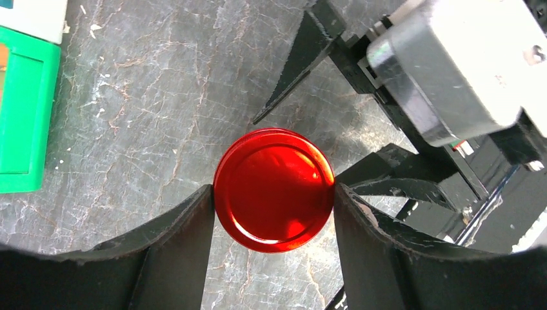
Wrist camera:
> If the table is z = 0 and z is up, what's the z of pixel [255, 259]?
0 mm
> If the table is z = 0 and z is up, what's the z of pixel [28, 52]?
43 mm
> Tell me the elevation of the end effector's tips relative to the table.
115 mm
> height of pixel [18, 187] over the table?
40 mm
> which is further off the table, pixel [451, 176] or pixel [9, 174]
pixel [451, 176]
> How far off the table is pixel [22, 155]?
38 mm
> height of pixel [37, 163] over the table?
32 mm
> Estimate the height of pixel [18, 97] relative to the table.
43 mm
